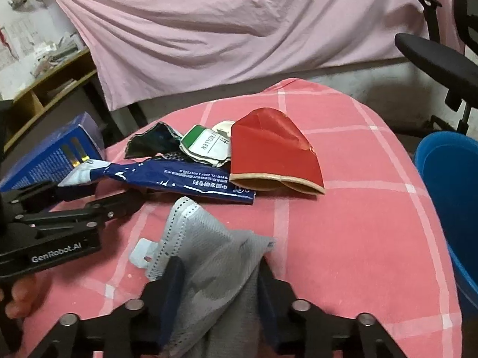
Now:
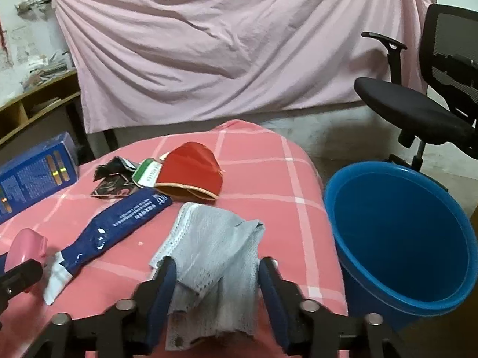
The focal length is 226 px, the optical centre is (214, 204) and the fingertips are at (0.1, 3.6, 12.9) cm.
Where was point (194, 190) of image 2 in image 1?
[291, 182]
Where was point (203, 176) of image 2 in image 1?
[294, 157]
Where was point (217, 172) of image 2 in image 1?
[308, 149]
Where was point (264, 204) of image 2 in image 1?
[375, 196]
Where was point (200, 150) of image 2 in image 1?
[279, 119]
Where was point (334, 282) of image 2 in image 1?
[456, 301]
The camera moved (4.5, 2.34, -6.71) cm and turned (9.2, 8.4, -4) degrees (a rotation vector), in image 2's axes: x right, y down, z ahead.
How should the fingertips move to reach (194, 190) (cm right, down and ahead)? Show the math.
Match in image 1: (291, 182)
Lens distortion: small
Corrected for the turn = (291, 182) rotated by (-9.2, -8.4, 4) degrees = (255, 223)
Disparity in x = 255 - 194 = 61 px
Pixels from centre = 255 - 214 = 41 px
Depth = (focal length × move right - pixels from centre × move ahead) / disparity = (226 × 4.5 - 41 × (-6.71)) / 61 = (1017 - (-275.11)) / 61 = 1292.11 / 61 = 21.2 cm
Right of the camera = (x - centre x) × depth / focal length = (194 - 214) × 21.2 / 226 = -1.9 cm
Down from the camera = (y - centre y) × depth / focal length = (190 - 204) × 21.2 / 226 = -1.3 cm
From the fingertips = (right, down, depth) - fingertips = (-1.9, -1.3, 21.2) - (0.1, 3.6, 12.9) = (-2.0, -4.9, 8.3) cm
Between the fingers? no
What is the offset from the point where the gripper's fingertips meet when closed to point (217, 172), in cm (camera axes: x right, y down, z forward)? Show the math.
Match in image 1: (308, 149)
Lens distortion: too large to triangulate
Depth ≈ 23.7 cm
Right of the camera = (x - centre x) × depth / focal length = (217 - 214) × 23.7 / 226 = 0.3 cm
Down from the camera = (y - centre y) × depth / focal length = (172 - 204) × 23.7 / 226 = -3.4 cm
From the fingertips = (right, down, depth) - fingertips = (0.3, -3.4, 23.7) - (0.1, 3.6, 12.9) = (0.2, -7.0, 10.8) cm
Between the fingers? no
